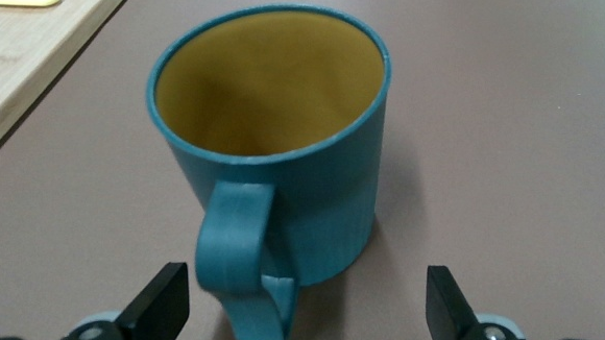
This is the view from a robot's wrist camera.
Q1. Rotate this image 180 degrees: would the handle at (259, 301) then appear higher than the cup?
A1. yes

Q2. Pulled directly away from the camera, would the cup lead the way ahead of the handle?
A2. yes

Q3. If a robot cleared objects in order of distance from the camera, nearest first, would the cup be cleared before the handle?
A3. no

